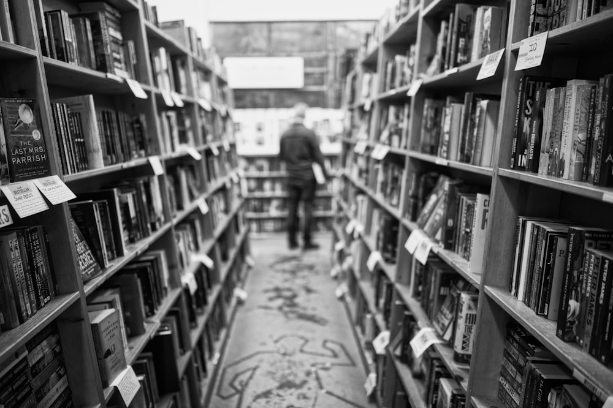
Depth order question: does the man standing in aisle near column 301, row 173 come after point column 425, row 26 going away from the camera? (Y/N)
Y.
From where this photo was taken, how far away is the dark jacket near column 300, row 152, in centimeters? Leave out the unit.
454.5
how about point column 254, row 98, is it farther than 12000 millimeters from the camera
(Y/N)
N.
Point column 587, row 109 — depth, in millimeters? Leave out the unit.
1133
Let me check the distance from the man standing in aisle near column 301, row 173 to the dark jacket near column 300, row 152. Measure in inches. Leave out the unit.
8.7
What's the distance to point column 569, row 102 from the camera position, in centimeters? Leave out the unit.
116.7
